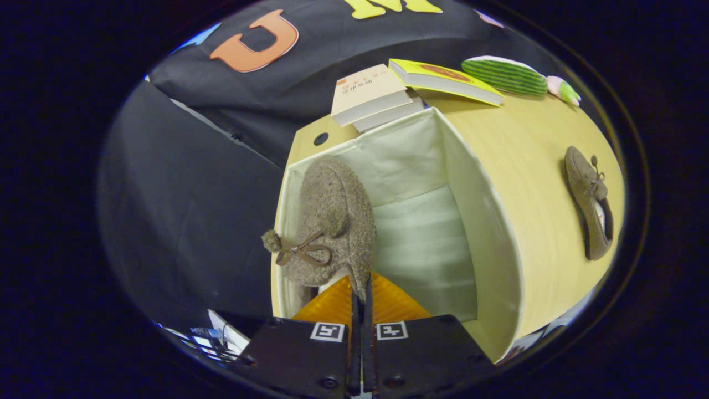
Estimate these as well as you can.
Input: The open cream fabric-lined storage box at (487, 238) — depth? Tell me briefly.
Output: Somewhere near 13.5 centimeters.
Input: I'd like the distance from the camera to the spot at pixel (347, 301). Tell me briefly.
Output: The camera is 9.8 centimeters from the spot at pixel (347, 301).
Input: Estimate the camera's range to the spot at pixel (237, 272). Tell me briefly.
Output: Approximately 64.2 centimeters.
